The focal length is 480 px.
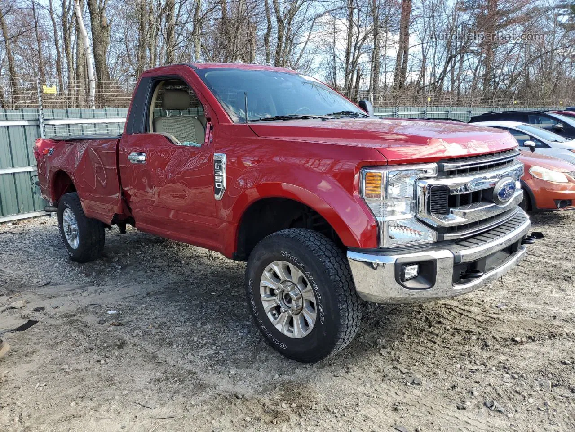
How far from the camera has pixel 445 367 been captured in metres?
3.17

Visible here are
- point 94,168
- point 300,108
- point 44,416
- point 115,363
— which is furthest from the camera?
point 94,168

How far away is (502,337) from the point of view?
354 centimetres

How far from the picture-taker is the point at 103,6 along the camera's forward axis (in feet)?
55.9

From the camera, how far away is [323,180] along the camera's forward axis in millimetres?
2932

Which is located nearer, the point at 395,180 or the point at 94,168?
the point at 395,180

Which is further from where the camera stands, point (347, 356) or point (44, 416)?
point (347, 356)

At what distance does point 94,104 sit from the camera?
1045cm

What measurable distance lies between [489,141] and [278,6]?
50.0 ft

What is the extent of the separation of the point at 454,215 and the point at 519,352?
1190 millimetres

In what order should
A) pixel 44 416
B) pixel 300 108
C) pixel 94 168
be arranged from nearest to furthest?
pixel 44 416, pixel 300 108, pixel 94 168

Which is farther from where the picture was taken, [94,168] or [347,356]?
[94,168]

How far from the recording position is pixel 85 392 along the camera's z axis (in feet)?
9.80

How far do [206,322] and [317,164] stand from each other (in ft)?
5.87

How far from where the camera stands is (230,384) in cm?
307

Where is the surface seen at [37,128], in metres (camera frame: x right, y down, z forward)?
(-4.47, -1.56, 8.58)

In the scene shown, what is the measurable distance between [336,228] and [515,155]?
1669mm

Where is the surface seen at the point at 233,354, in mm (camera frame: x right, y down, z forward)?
(-387, 998, 3445)

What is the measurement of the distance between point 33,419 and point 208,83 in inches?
107

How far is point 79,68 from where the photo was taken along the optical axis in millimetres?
16922

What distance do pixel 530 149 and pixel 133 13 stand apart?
564 inches

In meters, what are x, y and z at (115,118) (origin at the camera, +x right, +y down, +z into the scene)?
(-3.63, -2.06, 10.12)

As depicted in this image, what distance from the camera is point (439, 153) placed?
2.86m
